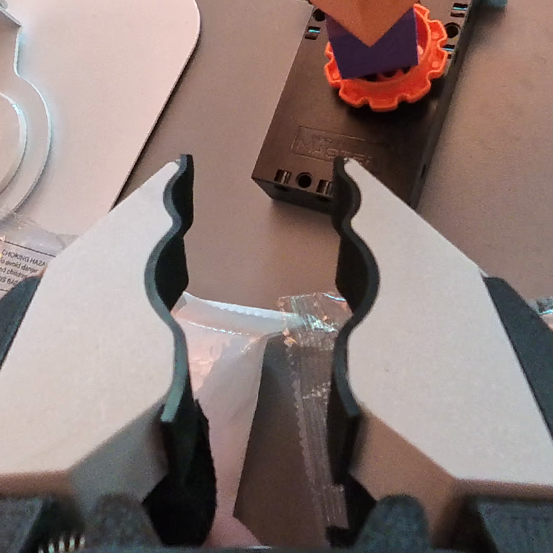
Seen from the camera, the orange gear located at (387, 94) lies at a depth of 7 inches.
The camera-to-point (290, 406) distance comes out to 8 inches.
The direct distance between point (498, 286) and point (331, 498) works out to 4 inches.
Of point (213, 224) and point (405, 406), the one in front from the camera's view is point (405, 406).
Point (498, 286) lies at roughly 4 inches from the camera.
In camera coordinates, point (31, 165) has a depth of 10 inches.
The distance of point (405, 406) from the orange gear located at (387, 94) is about 5 inches.
